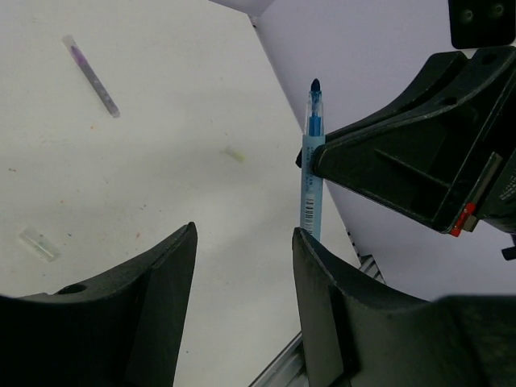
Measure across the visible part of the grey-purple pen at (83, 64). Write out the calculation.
Actual span ≈ 12.7 cm
Edges: (65, 36), (117, 117)
Span in the image = √((117 − 65)² + (117 − 36)²) = 96 px
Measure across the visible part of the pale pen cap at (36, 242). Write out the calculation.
Actual span ≈ 4.2 cm
Edges: (22, 230), (55, 260)
Span in the image = √((55 − 22)² + (260 − 230)²) = 45 px
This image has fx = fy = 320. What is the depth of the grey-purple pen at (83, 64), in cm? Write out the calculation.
Depth = focal length × actual span / span in the image = 320 × 12.7 / 96 = 42.3 cm
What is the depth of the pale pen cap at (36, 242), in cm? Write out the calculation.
Depth = focal length × actual span / span in the image = 320 × 4.2 / 45 = 29.9 cm
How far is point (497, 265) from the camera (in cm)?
64.5
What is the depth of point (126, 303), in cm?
7.0
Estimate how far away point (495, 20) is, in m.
0.190
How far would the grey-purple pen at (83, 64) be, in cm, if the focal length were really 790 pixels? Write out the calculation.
Depth = focal length × actual span / span in the image = 790 × 12.7 / 96 = 104.5 cm
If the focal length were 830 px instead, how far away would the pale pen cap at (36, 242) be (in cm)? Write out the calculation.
Depth = focal length × actual span / span in the image = 830 × 4.2 / 45 = 77.5 cm
